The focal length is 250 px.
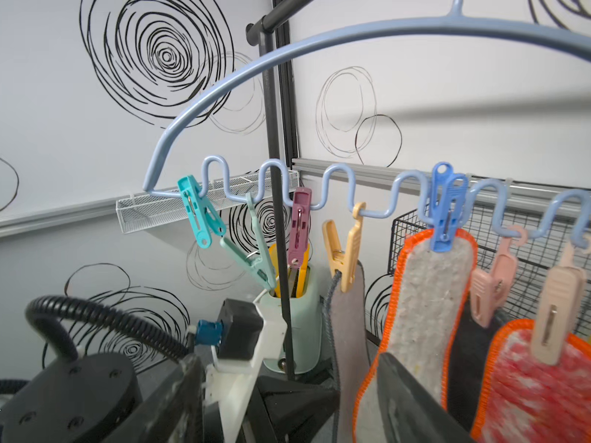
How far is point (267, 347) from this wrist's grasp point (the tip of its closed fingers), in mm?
90

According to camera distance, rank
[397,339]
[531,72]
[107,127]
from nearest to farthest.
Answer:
[397,339] < [531,72] < [107,127]

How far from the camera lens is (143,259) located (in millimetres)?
622

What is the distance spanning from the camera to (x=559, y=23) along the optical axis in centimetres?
30.6

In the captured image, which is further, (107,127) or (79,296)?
(79,296)

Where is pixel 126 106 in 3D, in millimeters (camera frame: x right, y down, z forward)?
(-375, -237, 538)

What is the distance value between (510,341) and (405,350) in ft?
0.224

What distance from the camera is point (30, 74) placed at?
44.7cm

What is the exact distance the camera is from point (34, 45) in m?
0.443

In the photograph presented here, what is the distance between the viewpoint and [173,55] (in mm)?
569

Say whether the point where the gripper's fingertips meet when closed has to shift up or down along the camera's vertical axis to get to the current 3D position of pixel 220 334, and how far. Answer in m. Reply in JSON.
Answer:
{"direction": "down", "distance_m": 0.022}

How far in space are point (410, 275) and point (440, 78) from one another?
0.394 m

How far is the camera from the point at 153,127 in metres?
0.575

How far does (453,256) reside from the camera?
0.560 feet

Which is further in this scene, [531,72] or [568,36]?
[531,72]

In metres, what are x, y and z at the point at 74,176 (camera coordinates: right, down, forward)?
(-0.469, -0.088, 0.511)

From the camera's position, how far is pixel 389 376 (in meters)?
0.083

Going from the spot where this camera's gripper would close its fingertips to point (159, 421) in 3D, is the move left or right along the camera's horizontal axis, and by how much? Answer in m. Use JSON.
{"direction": "left", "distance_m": 0.033}

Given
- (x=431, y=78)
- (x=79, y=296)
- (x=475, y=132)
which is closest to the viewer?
(x=475, y=132)

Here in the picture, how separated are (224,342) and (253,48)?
2.374 ft

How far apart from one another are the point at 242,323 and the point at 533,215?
421 mm

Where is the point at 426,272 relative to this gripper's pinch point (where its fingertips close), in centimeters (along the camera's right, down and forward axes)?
(9.3, -1.7, 8.1)

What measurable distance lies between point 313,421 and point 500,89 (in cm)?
47.0

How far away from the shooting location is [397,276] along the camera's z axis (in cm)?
18.5

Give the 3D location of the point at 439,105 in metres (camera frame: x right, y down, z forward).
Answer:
(0.250, -0.189, 0.436)

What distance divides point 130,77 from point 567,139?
2.516 feet

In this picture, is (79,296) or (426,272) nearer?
(426,272)
